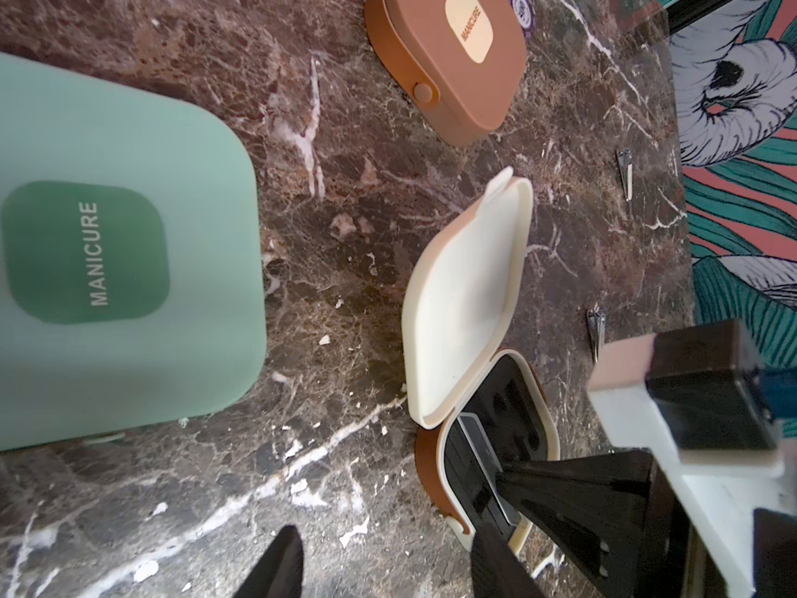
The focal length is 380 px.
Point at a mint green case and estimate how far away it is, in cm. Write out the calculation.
Position in the image: (57, 246)
Edges: (58, 69), (58, 439)
Span in pixels = 439 - 69 = 370 px
Real span: about 10.4 cm
Distance = focal length * real span / span in pixels = 380 * 10.4 / 370 = 10.7 cm
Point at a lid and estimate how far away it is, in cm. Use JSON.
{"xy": [467, 294], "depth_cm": 18.9}
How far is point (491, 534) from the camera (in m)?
0.088
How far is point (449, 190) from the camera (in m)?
0.259
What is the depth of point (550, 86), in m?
0.352
